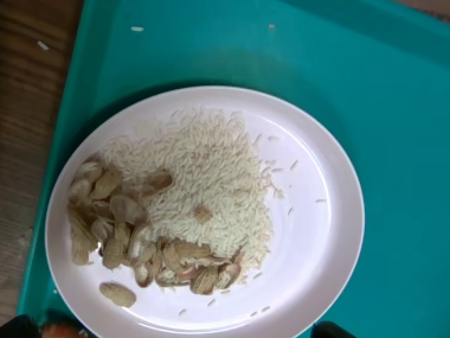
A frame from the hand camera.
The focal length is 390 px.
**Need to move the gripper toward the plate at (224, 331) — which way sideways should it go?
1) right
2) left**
1

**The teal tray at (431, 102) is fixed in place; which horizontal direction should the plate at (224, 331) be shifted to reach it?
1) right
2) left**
1

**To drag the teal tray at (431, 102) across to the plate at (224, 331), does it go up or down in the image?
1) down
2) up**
1

